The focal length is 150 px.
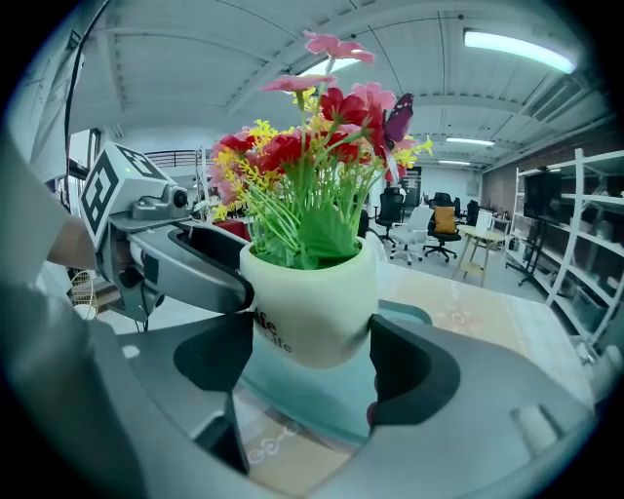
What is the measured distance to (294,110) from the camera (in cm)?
258.6

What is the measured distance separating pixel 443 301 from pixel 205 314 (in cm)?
51.6

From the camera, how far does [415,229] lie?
2.141 metres

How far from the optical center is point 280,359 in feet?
0.578

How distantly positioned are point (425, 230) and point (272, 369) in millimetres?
2537

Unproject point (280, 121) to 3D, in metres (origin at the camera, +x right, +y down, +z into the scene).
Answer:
(-0.776, -3.105, 3.031)

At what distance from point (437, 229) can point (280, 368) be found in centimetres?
309.2

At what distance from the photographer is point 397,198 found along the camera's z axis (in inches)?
113.37

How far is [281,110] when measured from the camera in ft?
8.317

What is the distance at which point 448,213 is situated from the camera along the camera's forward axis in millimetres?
2090

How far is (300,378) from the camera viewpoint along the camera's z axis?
0.149m

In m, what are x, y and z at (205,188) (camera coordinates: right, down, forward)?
(-1.572, -0.839, 1.842)

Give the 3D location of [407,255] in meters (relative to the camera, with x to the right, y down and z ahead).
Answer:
(1.525, 0.171, 2.117)

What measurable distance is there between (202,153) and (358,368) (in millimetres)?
2751

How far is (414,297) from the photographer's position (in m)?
0.281

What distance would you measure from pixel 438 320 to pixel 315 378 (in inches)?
9.46

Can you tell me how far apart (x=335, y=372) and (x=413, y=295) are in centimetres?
24.6

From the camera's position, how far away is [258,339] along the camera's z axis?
0.207 m
